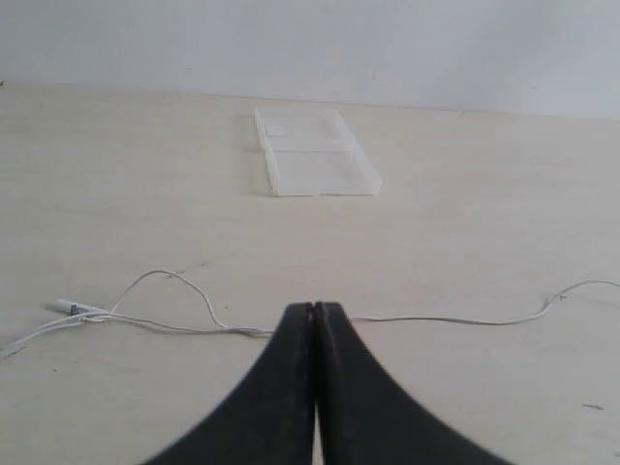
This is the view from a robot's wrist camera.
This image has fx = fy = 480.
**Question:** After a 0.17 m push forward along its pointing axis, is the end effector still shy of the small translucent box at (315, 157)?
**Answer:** yes

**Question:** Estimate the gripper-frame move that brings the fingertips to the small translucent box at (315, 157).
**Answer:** 0.006 m right; 0.061 m down; 0.428 m forward

